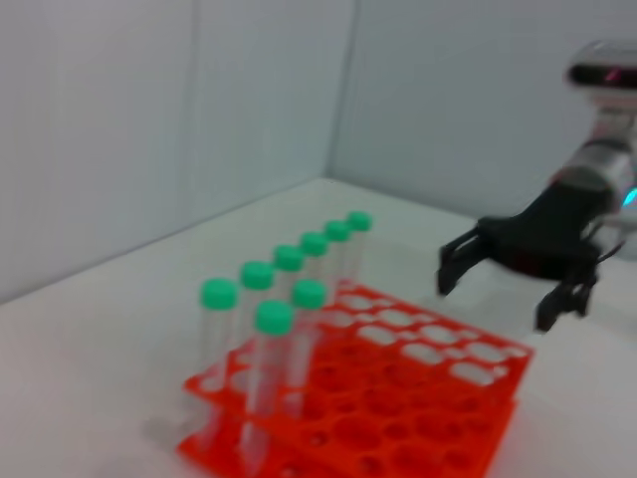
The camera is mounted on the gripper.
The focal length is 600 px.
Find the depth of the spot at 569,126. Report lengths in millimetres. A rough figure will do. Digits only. 829
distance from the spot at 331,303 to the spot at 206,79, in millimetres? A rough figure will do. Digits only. 315
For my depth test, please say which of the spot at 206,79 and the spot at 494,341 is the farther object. spot at 206,79
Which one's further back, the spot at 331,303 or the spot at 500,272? spot at 500,272
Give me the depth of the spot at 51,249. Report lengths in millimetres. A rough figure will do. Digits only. 536
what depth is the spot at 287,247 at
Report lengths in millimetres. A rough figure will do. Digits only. 398
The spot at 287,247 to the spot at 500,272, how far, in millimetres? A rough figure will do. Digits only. 421
